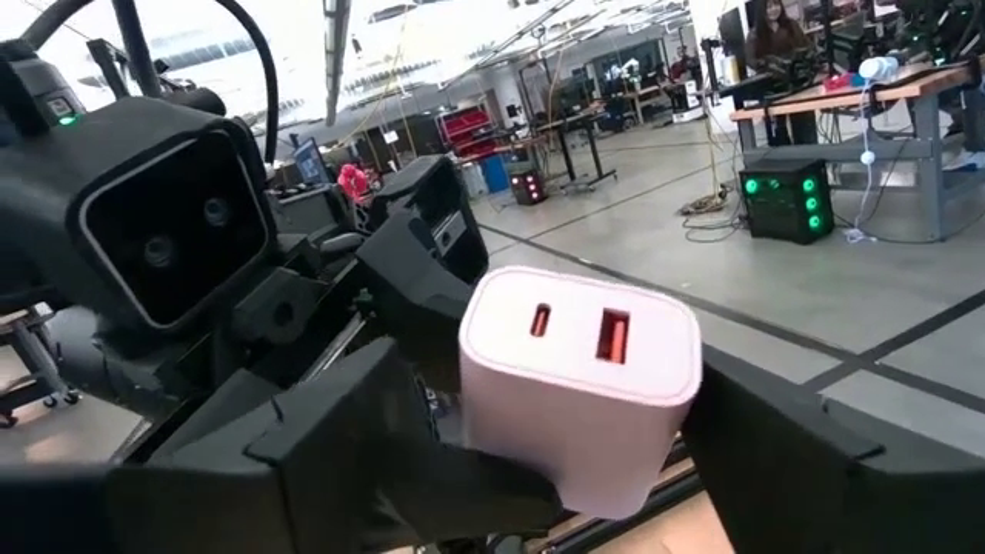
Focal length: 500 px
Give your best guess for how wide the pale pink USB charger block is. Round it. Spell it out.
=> Four centimetres.
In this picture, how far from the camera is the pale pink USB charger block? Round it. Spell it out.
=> Nine centimetres.
